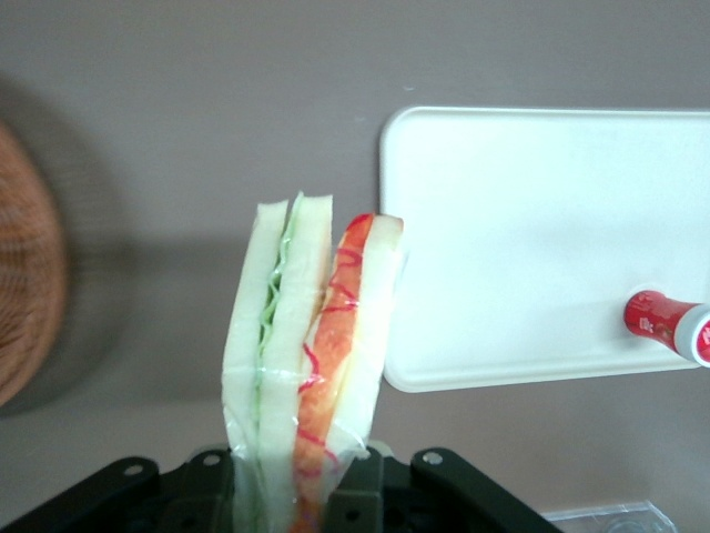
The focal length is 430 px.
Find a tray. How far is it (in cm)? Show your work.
Pixel: (544, 215)
Edge pixels: (545, 110), (545, 380)
Span in pixels = 380 − 110 = 270 px
Actual span ≈ 26.7 cm
Distance = focal length × actual span ÷ span in pixels = 430 × 26.7 ÷ 270 = 42.5 cm
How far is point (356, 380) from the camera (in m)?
0.113
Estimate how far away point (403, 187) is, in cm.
38.7
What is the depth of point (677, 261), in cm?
43.7
